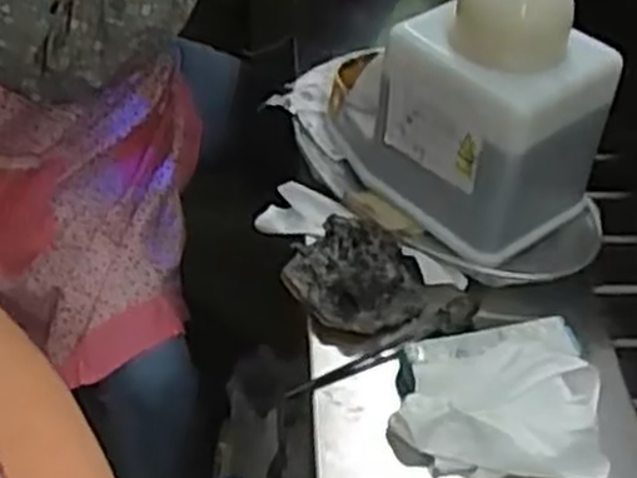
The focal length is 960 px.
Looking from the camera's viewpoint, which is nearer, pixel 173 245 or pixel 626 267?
pixel 626 267

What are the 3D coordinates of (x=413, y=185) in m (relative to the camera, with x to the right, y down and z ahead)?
(0.082, -0.046, 0.834)

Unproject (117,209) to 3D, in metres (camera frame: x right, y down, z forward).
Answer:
(-0.247, -0.036, 1.161)

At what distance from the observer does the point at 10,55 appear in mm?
952

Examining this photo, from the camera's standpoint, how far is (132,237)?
1.152 m

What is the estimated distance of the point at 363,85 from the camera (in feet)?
2.999

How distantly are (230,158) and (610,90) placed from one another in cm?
96.0

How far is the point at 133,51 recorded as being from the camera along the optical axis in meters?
0.958

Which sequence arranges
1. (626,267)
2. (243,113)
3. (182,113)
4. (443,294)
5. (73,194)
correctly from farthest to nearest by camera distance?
(243,113) > (182,113) > (73,194) > (626,267) > (443,294)

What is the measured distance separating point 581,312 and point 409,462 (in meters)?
0.215

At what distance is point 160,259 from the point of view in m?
1.179

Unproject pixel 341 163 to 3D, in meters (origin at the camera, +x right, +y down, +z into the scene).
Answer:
(0.021, -0.071, 0.903)

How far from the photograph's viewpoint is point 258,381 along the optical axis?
117.2 cm

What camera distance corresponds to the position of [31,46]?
3.089 feet

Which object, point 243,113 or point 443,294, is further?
point 243,113

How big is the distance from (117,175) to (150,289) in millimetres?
161

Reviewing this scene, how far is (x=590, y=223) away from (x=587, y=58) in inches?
6.68

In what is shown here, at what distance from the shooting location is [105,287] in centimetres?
109.8

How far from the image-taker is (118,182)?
1.186 metres

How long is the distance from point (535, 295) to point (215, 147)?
0.928 m

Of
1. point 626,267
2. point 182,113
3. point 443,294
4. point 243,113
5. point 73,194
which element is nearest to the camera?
point 443,294

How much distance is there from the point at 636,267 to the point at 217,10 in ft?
3.293

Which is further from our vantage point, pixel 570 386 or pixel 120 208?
pixel 120 208
